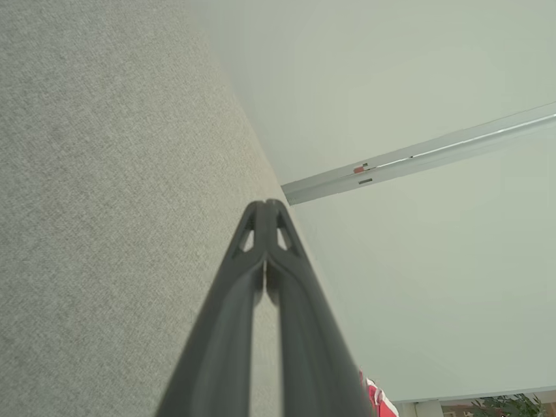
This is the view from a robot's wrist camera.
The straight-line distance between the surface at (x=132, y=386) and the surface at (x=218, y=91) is 31 centimeters.
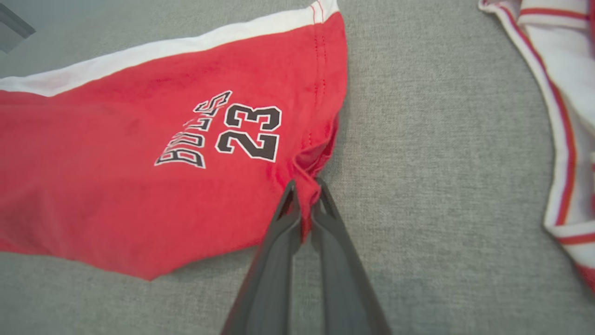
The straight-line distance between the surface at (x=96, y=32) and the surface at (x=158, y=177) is 26 centimeters.
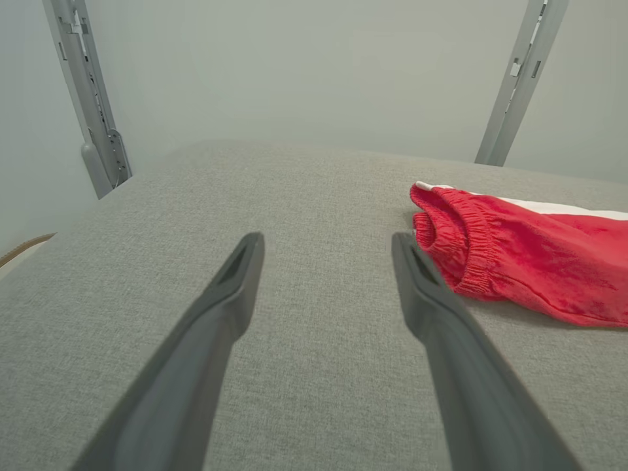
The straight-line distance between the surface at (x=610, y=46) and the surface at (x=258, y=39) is 74 centimeters.
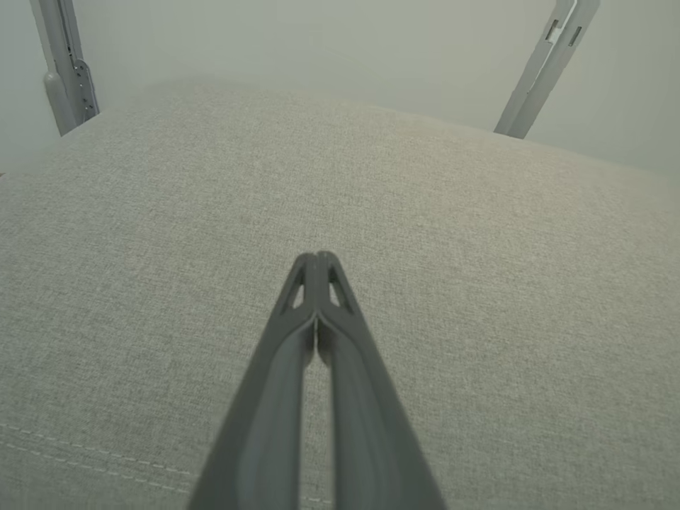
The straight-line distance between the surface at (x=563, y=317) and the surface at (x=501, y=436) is 10 centimeters.
